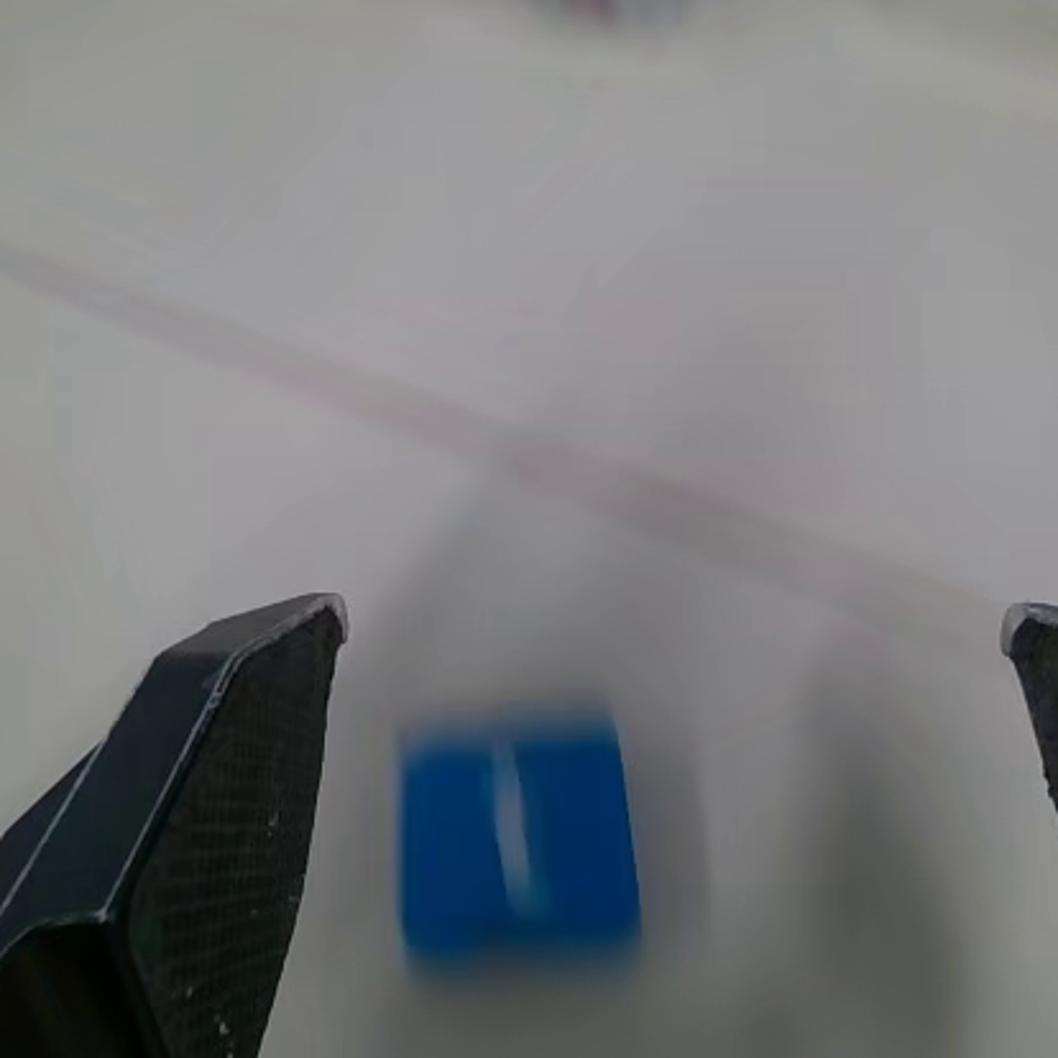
Question: Is the width of the blue block above 4 cm?
Answer: No.

Question: Where along the depth axis is the blue block, counting from the camera?
Answer: In camera coordinates, the blue block has a depth of 11.6 cm.

